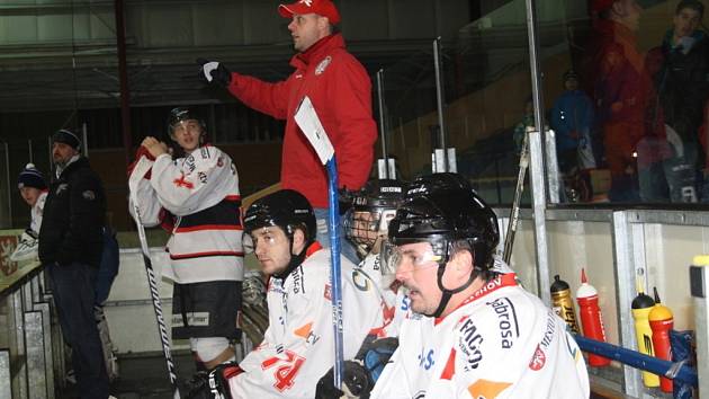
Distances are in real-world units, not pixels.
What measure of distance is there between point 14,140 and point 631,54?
18.1 ft

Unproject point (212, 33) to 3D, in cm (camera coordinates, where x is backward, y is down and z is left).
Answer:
(-1383, -219, 188)

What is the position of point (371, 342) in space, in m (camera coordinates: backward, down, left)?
(-3.45, 0.47, -0.06)

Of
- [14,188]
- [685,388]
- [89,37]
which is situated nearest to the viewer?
[685,388]

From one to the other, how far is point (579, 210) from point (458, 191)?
5.50 feet

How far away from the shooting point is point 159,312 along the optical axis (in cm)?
522

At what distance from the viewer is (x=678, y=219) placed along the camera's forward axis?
10.8ft

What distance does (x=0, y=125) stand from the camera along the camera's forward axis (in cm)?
784

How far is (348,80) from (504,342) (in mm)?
2441

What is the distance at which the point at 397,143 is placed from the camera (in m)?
7.39

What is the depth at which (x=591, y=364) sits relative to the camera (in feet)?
12.9

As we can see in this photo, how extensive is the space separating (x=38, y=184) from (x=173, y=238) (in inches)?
96.7

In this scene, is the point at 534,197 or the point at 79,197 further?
the point at 79,197

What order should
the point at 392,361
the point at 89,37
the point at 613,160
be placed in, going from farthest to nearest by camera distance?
the point at 89,37, the point at 613,160, the point at 392,361

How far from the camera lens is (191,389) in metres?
3.63

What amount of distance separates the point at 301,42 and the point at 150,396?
3.03 m

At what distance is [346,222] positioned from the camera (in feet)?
13.2

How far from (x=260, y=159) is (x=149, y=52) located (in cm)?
381

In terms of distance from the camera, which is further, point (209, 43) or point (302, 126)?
point (209, 43)

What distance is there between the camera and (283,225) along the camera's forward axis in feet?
12.1

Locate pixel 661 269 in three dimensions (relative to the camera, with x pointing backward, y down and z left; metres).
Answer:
(-3.46, 0.23, -1.01)

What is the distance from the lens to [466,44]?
5699 mm

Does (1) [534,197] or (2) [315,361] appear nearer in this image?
(2) [315,361]
